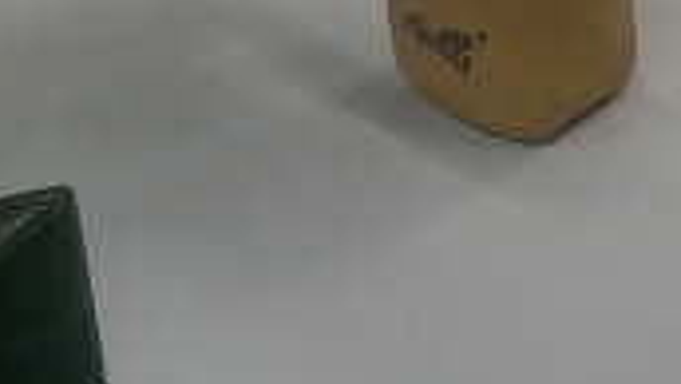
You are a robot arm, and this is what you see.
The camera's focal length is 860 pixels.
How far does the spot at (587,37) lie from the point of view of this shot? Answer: 256 millimeters
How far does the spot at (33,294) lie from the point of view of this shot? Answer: 84 millimeters
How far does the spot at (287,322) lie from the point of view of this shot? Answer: 235 millimeters
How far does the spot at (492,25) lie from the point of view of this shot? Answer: 252 millimeters
